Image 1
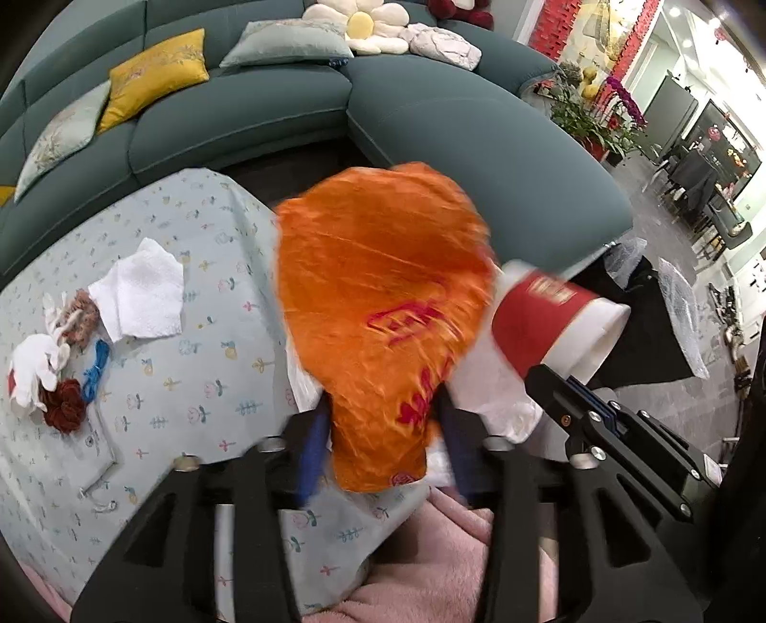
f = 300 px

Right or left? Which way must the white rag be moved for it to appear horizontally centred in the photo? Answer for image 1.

right

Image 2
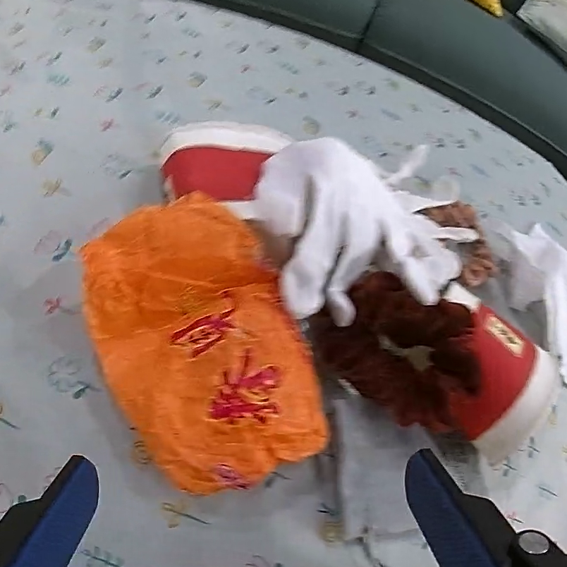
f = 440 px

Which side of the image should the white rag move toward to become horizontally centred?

left

